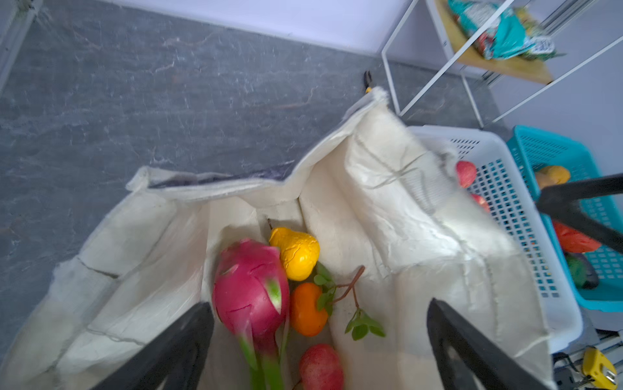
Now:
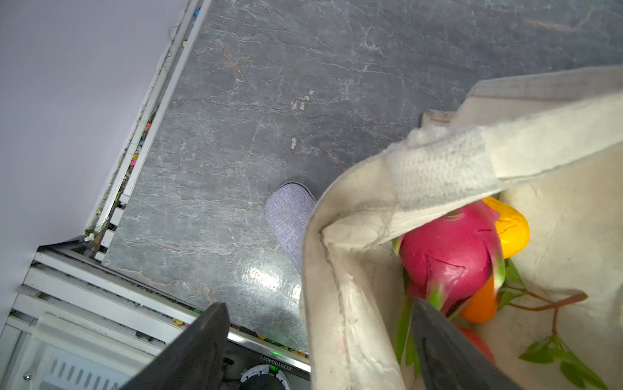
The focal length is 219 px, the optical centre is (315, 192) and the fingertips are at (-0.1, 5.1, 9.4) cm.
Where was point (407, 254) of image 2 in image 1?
[221, 317]
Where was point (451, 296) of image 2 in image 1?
[256, 333]
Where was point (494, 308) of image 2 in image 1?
[320, 313]
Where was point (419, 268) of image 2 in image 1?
[226, 326]
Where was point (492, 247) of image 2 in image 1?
[262, 277]
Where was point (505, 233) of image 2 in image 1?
[296, 256]
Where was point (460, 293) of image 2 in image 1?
[262, 327]
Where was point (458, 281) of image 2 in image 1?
[250, 318]
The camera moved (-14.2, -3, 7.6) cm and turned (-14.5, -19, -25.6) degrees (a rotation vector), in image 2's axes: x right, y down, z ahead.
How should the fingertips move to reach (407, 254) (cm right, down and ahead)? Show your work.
Match in image 1: (221, 317)
Lens distortion: small
With the camera's turn undone = (221, 317) rotated by (14.5, 19, 25.6) degrees = (276, 217)
Disparity in x = 276 - 407 = -131 px
Pixels from centre = 276 - 315 = -39 px
Depth = (focal length * move right - pixels from centre * move ahead) / disparity = (219 * (-14.2) - (-39) * 7.6) / (-131) = (-3109.8 - (-296.4)) / (-131) = -2813.4 / (-131) = 21.5 cm
Right of the camera ~ 9.1 cm
Down from the camera ~ 5.8 cm
From the fingertips = (right, down, depth) - fingertips = (9.1, 5.8, 21.5) - (-0.1, 5.1, 9.4) = (9.2, 0.7, 12.1) cm
Would the fingertips close on that exact spot? no
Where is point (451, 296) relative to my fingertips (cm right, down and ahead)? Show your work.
Match in image 1: (256, 333)
Lens distortion: small
With the camera's turn undone = (256, 333) rotated by (14.5, 19, 25.6) degrees = (295, 242)
Disparity in x = 295 - 451 = -156 px
Pixels from centre = 295 - 315 = -20 px
Depth = (focal length * move right - pixels from centre * move ahead) / disparity = (219 * (-14.2) - (-20) * 7.6) / (-156) = (-3109.8 - (-152)) / (-156) = -2957.8 / (-156) = 19.0 cm
Right of the camera ~ 11.9 cm
Down from the camera ~ 8.5 cm
From the fingertips = (right, down, depth) - fingertips = (11.9, 8.5, 19.0) - (-0.1, 5.1, 9.4) = (12.0, 3.4, 9.6) cm
Would the fingertips close on that exact spot? no
